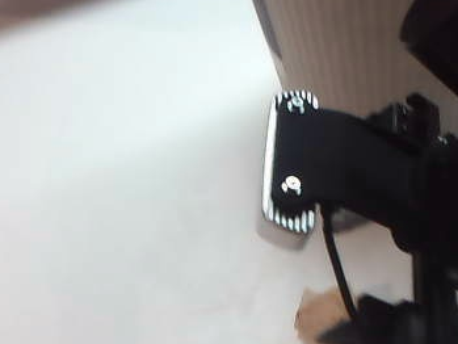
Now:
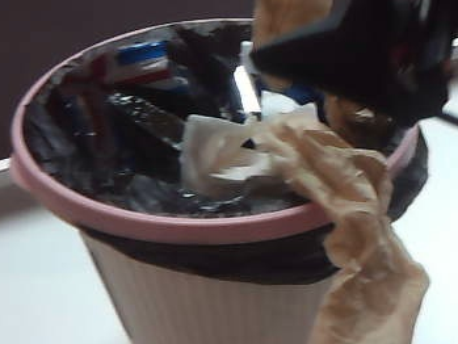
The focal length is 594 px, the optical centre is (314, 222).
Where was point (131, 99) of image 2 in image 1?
out of view
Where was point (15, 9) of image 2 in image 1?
out of view
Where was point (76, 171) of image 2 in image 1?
out of view
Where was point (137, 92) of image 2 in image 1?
out of view
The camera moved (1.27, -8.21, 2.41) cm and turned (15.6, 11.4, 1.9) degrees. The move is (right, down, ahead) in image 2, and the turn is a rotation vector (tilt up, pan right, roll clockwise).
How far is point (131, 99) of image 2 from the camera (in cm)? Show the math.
In image 1: out of view, so can't triangulate
Estimated depth ≈ 38.7 cm
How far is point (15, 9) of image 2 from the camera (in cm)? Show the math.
In image 1: out of view, so can't triangulate
Estimated depth ≈ 63.7 cm
